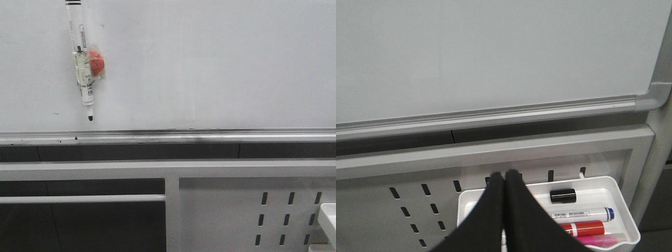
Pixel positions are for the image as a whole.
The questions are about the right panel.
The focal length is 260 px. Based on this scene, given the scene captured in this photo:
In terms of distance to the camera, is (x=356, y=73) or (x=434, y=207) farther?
(x=434, y=207)

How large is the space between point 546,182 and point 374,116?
222 mm

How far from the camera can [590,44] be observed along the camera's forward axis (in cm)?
22.2

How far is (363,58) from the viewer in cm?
21.5

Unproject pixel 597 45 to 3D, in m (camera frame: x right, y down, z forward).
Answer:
(0.079, -0.064, 0.223)

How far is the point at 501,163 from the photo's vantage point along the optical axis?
1.024ft

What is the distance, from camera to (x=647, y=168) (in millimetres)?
317

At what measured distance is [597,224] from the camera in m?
0.295

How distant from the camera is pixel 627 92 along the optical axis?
0.831 ft

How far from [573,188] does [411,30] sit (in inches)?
10.46

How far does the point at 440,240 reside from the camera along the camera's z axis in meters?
0.407

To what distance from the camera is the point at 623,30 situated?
8.53 inches

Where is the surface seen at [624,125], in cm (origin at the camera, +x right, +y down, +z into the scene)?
(13.5, 0.6, 29.4)

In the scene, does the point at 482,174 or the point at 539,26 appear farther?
the point at 482,174

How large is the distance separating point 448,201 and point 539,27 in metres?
0.255

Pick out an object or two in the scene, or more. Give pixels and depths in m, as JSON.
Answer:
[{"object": "black cap", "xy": [563, 196], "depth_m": 0.330}, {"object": "red marker", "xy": [587, 229], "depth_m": 0.291}, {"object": "blue-tipped marker", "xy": [582, 213], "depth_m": 0.308}, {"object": "white tray", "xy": [622, 207], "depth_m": 0.302}]

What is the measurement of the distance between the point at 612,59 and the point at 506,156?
14.7 centimetres

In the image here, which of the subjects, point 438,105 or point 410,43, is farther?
point 438,105
